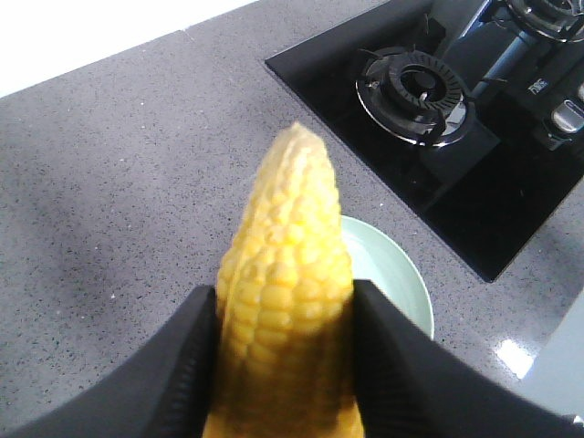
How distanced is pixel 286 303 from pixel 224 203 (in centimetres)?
39.9

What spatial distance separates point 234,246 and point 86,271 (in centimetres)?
36.2

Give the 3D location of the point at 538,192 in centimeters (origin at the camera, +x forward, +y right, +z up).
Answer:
(59.9, 33.6, 0.3)

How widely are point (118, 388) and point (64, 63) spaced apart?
53.6 centimetres

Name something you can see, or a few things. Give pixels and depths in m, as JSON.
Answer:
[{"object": "green plate", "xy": [395, 274], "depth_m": 0.476}]

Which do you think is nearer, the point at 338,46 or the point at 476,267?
the point at 476,267

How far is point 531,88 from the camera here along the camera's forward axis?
0.71 metres

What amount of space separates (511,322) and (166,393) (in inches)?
20.08

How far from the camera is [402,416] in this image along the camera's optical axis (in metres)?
0.08

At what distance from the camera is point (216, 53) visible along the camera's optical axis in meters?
0.61

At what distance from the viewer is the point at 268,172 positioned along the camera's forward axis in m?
0.11

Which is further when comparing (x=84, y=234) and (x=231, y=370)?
(x=84, y=234)

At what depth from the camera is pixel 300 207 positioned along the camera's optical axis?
103mm

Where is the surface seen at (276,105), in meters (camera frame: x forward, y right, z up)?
(0.582, -0.009, 0.115)

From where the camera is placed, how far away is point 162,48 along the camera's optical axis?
58.9 centimetres

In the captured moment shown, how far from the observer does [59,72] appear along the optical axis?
20.87 inches

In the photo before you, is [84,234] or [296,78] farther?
[296,78]

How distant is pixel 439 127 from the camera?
583 mm
